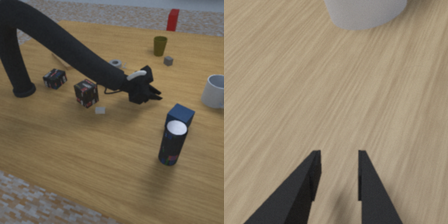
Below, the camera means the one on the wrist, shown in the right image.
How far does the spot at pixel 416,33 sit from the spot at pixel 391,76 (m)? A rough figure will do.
0.06 m.
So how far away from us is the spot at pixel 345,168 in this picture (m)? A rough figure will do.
0.16 m.
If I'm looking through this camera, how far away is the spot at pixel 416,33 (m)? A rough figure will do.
0.21 m.
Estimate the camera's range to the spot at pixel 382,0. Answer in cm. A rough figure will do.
22 cm.
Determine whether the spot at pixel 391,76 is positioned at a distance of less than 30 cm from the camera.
Yes.
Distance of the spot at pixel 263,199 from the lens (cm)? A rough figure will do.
16 cm.
